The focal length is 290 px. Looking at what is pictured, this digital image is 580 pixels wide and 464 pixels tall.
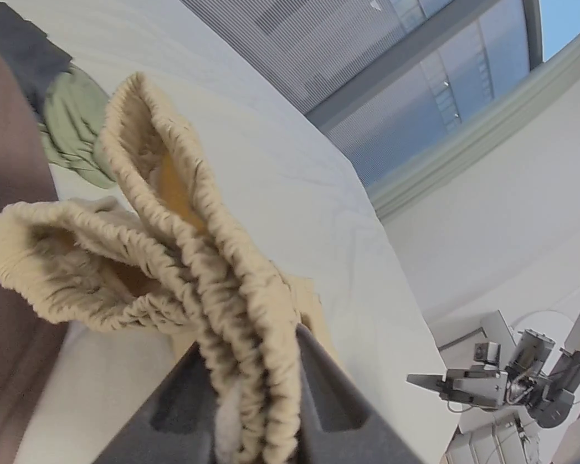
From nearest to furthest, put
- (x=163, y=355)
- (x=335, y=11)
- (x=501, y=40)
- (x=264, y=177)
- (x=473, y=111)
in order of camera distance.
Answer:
1. (x=163, y=355)
2. (x=264, y=177)
3. (x=335, y=11)
4. (x=501, y=40)
5. (x=473, y=111)

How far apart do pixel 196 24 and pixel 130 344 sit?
961 millimetres

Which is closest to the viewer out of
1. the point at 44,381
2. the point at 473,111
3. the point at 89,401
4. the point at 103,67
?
the point at 44,381

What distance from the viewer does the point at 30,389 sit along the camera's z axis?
0.12m

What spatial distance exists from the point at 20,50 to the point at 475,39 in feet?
6.65

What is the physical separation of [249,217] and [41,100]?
32.3 cm

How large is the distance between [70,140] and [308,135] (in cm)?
104.4

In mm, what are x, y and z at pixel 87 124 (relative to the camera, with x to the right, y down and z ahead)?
(-186, -93, 211)

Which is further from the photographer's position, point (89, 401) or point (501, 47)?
point (501, 47)

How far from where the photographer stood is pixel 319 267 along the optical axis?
0.57 meters

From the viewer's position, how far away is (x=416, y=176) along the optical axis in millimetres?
1914

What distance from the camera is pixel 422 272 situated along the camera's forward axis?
2191 millimetres

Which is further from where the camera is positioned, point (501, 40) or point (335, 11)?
point (501, 40)

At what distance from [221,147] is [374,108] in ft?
4.40

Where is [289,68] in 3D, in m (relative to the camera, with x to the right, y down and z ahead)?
(0.015, -0.824, 1.309)

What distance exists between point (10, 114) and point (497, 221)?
2.52 m

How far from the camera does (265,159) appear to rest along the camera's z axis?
0.62m

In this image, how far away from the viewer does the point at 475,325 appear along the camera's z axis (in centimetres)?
203.2

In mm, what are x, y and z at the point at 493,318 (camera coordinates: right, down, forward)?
(1521, 694, 1952)

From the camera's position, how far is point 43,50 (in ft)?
0.56

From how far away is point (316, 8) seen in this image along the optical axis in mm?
1063

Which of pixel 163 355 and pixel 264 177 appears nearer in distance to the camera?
pixel 163 355

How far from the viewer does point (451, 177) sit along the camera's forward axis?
6.738 feet
